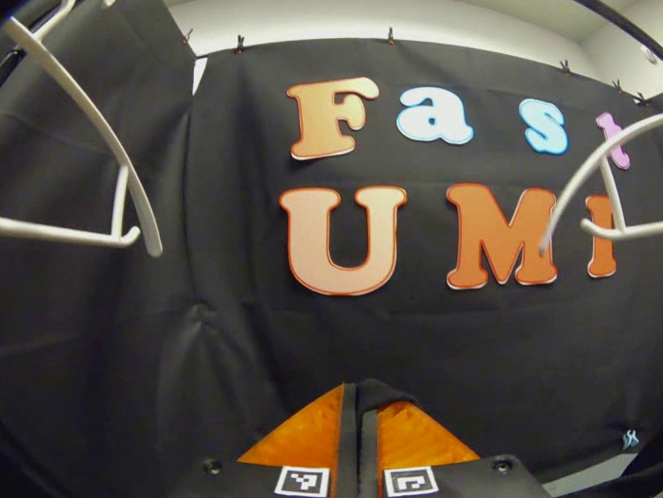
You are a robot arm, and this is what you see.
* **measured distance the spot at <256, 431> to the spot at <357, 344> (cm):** 47.0
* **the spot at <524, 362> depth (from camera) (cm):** 60.7
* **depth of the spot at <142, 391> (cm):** 47.3
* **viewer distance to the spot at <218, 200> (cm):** 70.5
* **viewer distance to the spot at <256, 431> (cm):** 73.7
